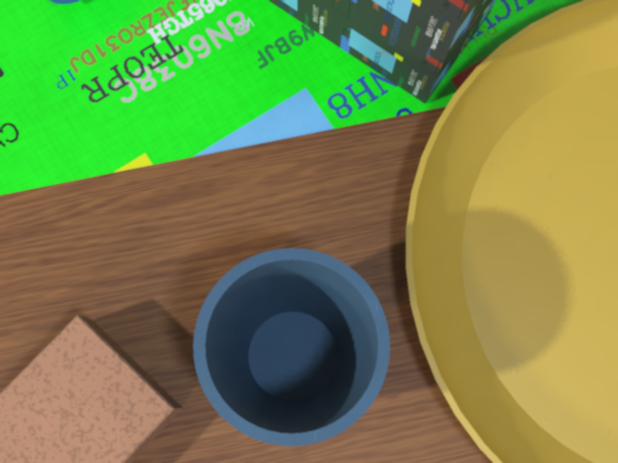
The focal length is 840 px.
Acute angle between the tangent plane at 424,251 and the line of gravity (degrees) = 48
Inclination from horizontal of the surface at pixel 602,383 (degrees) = 0
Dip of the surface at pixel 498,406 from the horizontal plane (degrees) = 34
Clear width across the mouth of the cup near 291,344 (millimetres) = 61
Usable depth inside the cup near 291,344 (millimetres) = 79
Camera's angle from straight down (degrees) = 11
